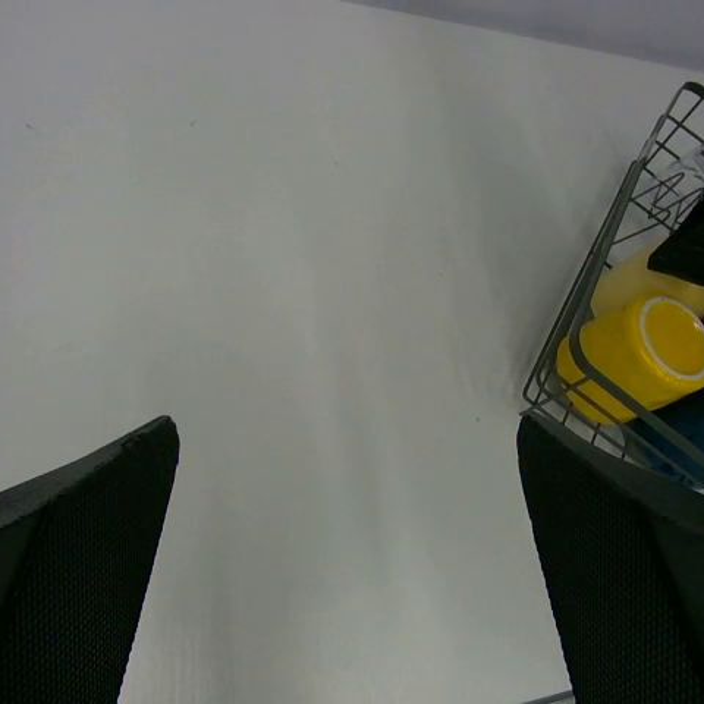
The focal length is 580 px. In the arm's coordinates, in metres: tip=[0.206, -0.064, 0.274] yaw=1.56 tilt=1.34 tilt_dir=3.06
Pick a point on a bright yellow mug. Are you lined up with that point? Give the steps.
Bright yellow mug: at (651, 345)
Going straight down, the gripper lands at: (226, 550)
Error right in the picture ≈ 0.281 m
Error up in the picture ≈ 0.139 m
Picture right, in the arm's axes = (cos(yaw), sin(yaw)) = (cos(1.56), sin(1.56)) = (0.011, 1.000)
Picture up, in the arm's axes = (-sin(yaw), cos(yaw)) = (-1.000, 0.011)
Move = error right × picture right + error up × picture up = 0.281 × (0.011, 1.000) + 0.139 × (-1.000, 0.011) = (-0.136, 0.283) m
New position = tip + move = (0.206, -0.064) + (-0.136, 0.283) = (0.070, 0.219) m
Distance to move = √((-0.136)² + 0.283²) = 0.314 m
Lined up (within 0.02 m)? 0.314 ≥ 0.02, so no
